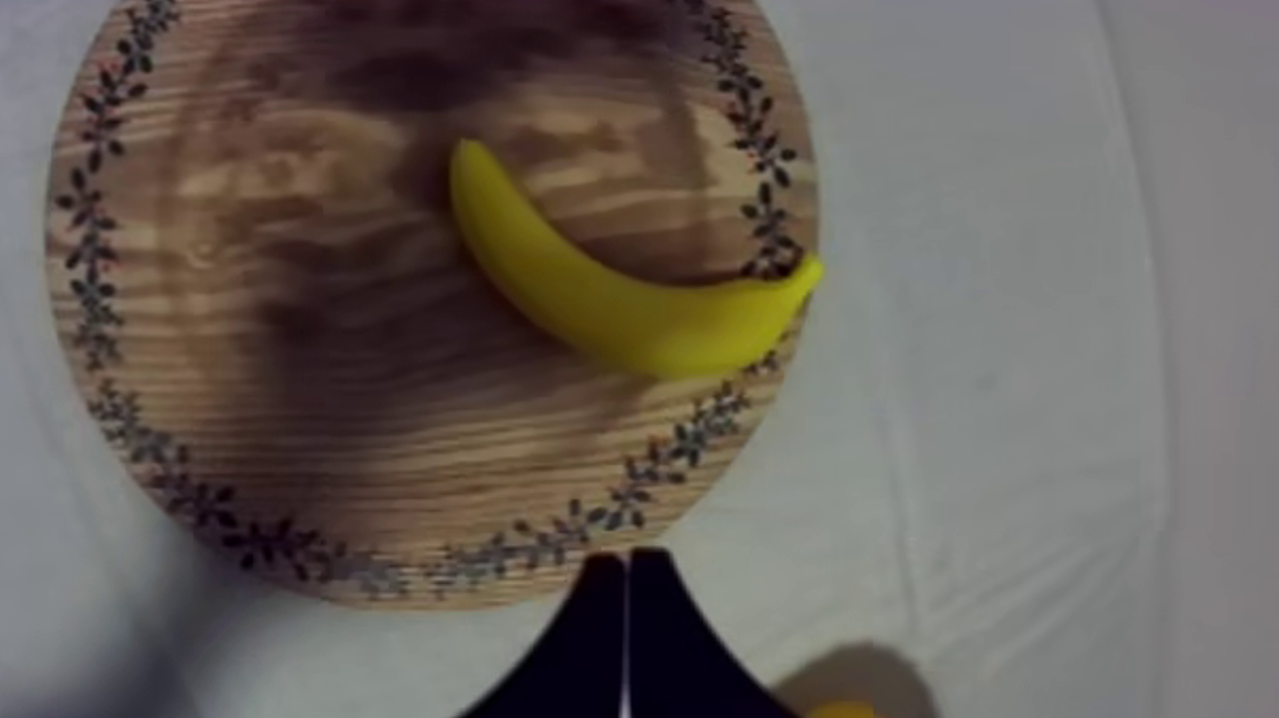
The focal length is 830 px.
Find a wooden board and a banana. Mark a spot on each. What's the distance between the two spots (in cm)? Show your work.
Wooden board: at (239, 306), depth ≈ 27.4 cm
Banana: at (612, 285), depth ≈ 28.3 cm
Difference in the image plane ≈ 13.8 cm
Depth difference = 28.3 - 27.4 = 0.9 cm
Straight-line distance = sqrt(difference in the image plane^2 + depth difference^2) = sqrt(13.8^2 + 0.9^2) = 13.8 cm
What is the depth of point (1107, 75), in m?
0.373
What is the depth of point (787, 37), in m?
0.319
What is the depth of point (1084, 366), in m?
0.400
